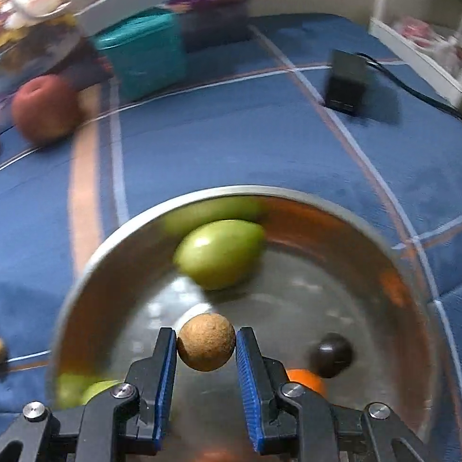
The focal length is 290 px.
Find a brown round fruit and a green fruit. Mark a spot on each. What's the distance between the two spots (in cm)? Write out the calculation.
Brown round fruit: pixel (208, 337), depth ≈ 11.8 cm
Green fruit: pixel (218, 253), depth ≈ 16.2 cm
Difference in the image plane ≈ 3.6 cm
Depth difference = 16.2 − 11.8 = 4.4 cm
Total distance = √(difference in the image plane² + depth difference²) = √(3.6² + 4.4²) = 5.7 cm
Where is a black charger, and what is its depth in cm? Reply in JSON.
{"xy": [349, 79], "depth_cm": 19.3}
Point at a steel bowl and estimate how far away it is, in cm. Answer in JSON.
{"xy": [326, 275], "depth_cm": 17.7}
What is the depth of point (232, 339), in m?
0.123
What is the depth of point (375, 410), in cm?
6.5
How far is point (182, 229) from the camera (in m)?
0.184
